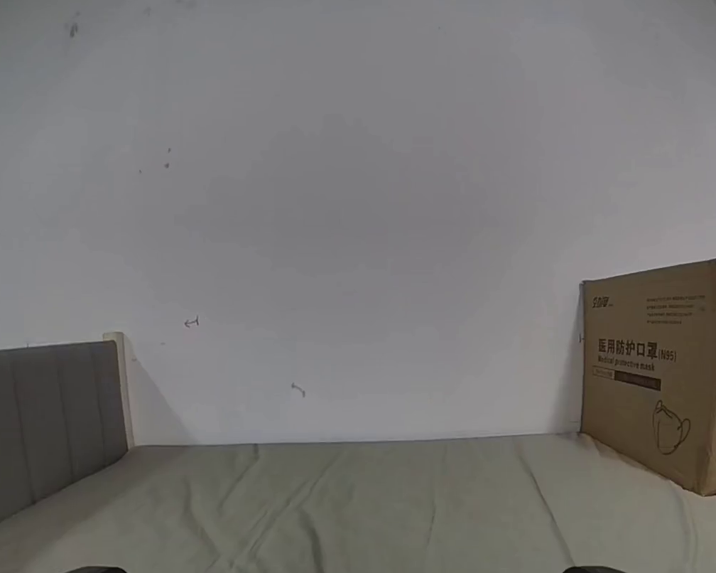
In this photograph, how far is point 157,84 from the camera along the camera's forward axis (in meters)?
1.309

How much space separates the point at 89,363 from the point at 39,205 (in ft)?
2.525

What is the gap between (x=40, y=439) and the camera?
27.70 inches

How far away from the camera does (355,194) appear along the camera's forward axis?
1.261m

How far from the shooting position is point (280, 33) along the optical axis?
133.7 centimetres

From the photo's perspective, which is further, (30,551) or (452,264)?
(452,264)

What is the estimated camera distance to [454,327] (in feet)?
3.996

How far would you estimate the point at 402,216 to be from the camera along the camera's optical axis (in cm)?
125.4

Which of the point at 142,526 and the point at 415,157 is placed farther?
the point at 415,157

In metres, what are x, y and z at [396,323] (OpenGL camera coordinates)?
(0.115, -0.111, -1.217)

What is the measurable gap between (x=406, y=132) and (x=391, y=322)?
62.2cm

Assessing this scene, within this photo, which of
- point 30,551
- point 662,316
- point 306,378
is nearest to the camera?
point 30,551

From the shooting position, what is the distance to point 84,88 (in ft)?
4.277

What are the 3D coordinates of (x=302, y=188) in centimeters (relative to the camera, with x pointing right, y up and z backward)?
(-16.9, 31.3, -126.3)

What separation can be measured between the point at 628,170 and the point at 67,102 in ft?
7.039

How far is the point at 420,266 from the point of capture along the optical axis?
123.7 cm

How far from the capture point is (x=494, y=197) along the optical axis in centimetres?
126.1

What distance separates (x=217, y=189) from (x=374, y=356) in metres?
0.737

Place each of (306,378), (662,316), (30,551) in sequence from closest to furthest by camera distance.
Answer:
(30,551), (662,316), (306,378)

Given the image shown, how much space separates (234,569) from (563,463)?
2.667ft

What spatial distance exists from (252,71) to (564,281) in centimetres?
127.1

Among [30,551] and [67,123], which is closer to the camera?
[30,551]

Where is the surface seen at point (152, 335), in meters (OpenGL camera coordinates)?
(-0.668, -0.135, -1.203)
